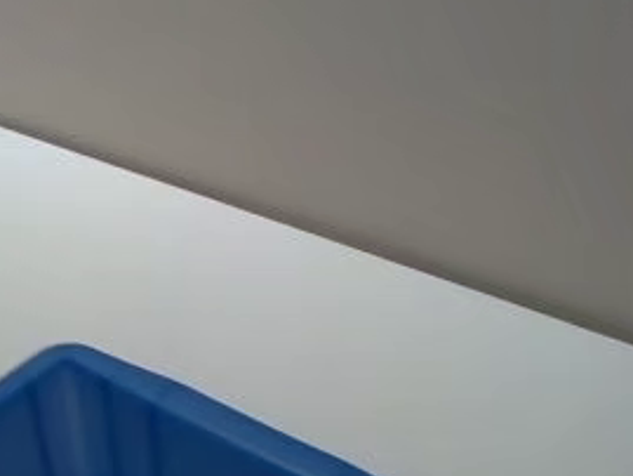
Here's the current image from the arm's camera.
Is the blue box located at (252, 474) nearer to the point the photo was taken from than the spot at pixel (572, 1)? yes
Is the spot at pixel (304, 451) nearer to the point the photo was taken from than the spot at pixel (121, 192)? yes
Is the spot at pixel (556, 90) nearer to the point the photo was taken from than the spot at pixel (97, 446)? no
